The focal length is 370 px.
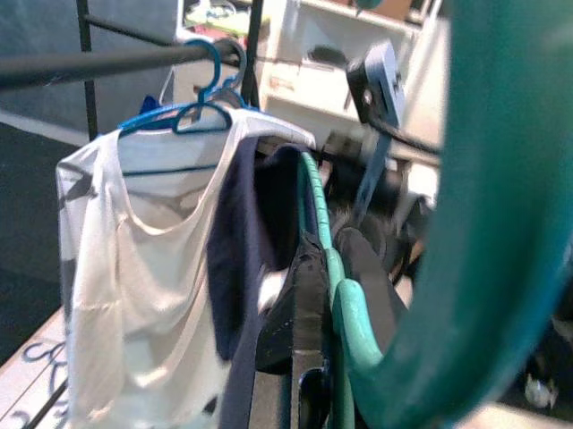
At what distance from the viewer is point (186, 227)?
1.552 feet

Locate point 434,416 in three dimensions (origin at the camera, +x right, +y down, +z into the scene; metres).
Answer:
(0.033, 0.045, 0.083)

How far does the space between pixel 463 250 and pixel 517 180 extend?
0.018 m

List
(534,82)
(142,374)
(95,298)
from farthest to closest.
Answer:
1. (142,374)
2. (95,298)
3. (534,82)

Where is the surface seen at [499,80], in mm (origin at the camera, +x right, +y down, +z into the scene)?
(42, -28, 74)

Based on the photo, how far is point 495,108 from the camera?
2.93 inches

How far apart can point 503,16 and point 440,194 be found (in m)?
0.037

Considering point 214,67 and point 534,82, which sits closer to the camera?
point 534,82

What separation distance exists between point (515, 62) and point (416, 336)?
6.1cm

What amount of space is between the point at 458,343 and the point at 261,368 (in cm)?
4.2

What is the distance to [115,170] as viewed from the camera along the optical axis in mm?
411

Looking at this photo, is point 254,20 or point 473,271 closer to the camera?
point 473,271

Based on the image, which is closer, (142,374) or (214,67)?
(214,67)

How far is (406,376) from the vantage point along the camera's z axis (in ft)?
0.275

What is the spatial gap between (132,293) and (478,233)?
1.573 feet

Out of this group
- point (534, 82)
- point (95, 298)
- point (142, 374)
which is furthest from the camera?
point (142, 374)

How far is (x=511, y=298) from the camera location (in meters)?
0.077

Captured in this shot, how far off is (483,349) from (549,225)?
3.0 centimetres

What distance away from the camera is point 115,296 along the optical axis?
46.6 cm

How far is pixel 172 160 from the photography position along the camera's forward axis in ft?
1.442

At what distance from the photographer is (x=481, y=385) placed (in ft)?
0.259

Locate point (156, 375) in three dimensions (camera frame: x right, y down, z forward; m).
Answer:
(-0.212, 0.252, 0.575)

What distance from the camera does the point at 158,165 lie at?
17.27 inches
